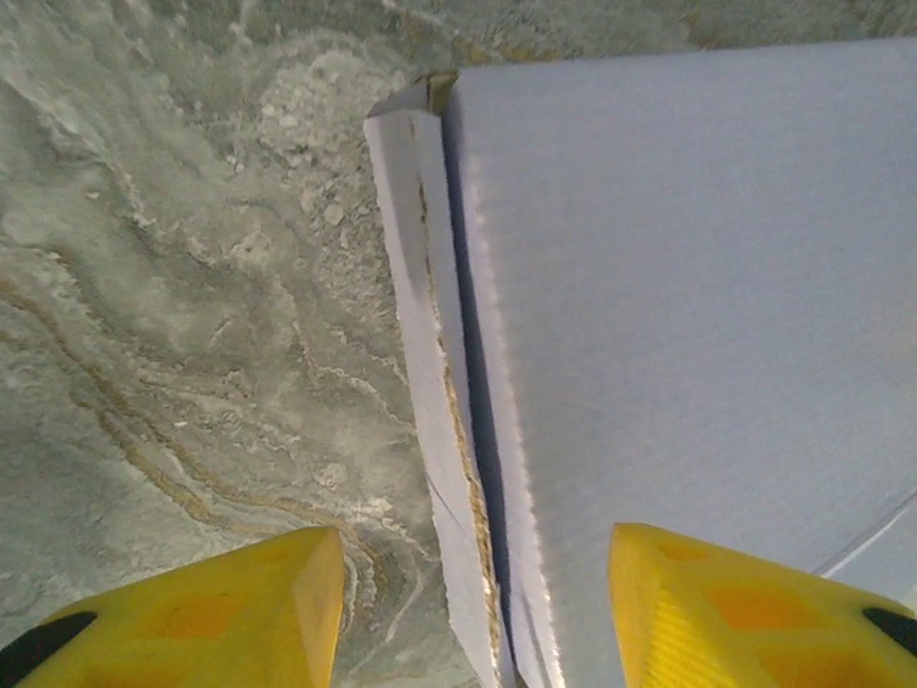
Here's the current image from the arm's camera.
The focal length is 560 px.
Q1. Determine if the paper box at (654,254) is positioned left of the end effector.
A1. No.

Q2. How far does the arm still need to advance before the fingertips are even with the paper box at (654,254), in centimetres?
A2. 4.1 cm.

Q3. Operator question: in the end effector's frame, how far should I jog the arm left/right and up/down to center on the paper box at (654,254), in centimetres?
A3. 3.6 cm to the right, 4.0 cm up.

